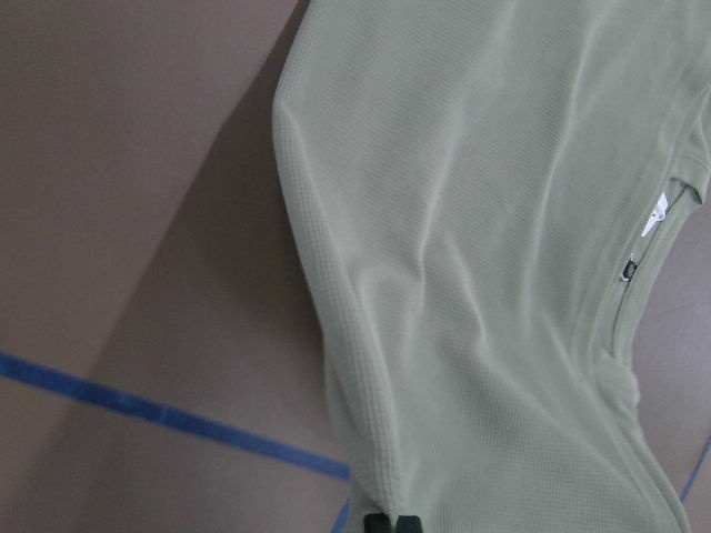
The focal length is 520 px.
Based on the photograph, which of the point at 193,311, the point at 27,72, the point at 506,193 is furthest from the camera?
the point at 506,193

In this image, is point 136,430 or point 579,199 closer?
point 136,430

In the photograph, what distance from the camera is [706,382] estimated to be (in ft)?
1.686

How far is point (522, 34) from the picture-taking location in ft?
1.046

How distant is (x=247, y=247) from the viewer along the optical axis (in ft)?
0.888

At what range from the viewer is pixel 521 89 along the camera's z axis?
12.94 inches

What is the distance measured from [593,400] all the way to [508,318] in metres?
0.116

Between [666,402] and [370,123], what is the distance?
1.338 ft

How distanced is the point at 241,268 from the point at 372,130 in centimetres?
10.2

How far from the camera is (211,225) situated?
26.1 centimetres

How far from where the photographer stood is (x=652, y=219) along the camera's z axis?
41.8cm

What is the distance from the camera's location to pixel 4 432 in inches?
9.13

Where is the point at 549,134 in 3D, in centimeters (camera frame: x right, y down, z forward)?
(12.9, -8.9, 34.3)

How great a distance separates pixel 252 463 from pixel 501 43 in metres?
0.287

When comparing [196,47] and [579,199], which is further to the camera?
[579,199]

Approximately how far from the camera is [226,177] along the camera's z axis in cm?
25.9

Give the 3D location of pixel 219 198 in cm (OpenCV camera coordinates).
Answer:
(-6.9, -3.6, 26.0)

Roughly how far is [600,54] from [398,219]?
19.8cm

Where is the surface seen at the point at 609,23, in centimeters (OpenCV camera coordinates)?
(17.4, -16.8, 35.2)

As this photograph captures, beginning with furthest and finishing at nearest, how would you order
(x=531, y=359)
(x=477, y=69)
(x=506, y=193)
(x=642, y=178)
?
(x=642, y=178), (x=531, y=359), (x=506, y=193), (x=477, y=69)

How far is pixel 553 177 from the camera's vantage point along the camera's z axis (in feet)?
1.169

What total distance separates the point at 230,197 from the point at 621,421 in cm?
36.6

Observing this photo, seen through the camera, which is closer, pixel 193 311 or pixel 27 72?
pixel 27 72
